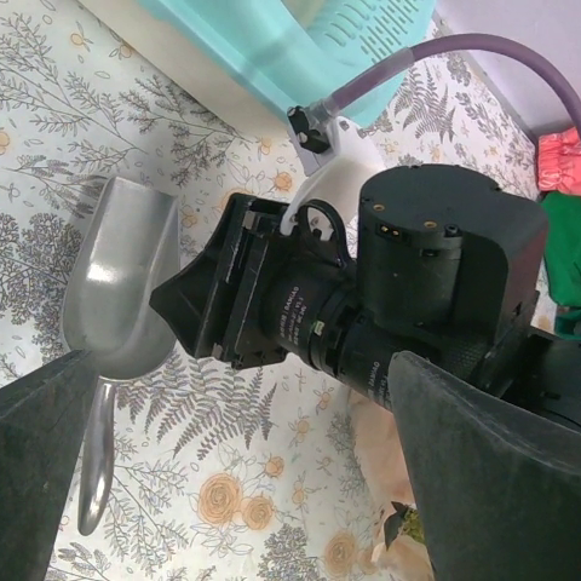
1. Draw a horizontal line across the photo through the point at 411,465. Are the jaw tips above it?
Yes.
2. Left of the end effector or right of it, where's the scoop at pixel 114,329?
left
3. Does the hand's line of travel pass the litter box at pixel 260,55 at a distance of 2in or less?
Yes.
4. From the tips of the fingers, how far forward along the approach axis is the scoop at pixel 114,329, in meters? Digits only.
0.138
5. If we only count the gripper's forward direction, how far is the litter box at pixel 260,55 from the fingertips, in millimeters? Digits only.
256
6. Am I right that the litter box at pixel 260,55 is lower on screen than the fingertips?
No.
